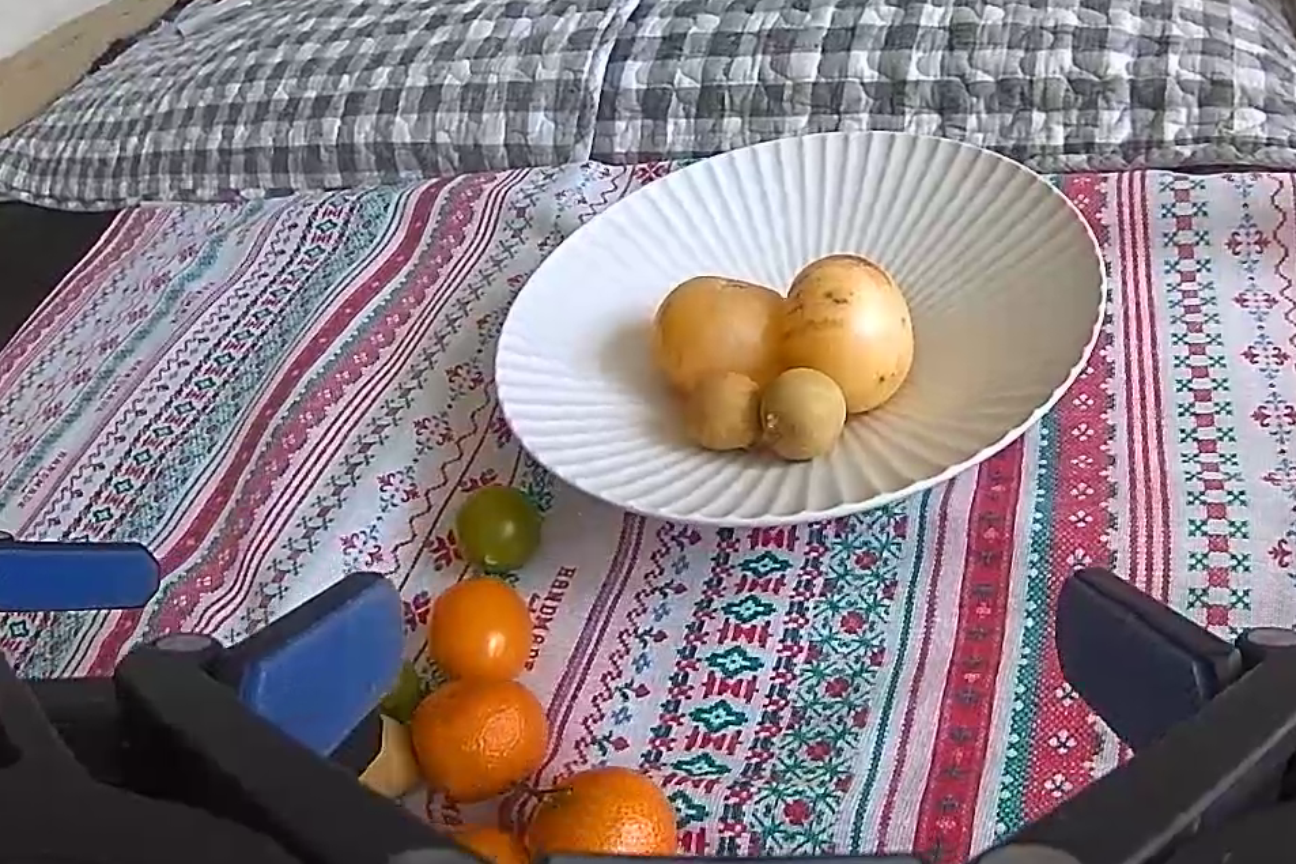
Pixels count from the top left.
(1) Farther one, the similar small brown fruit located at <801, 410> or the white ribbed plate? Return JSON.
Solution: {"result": "white ribbed plate"}
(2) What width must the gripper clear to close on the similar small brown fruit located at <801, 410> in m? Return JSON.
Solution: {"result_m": 0.026}
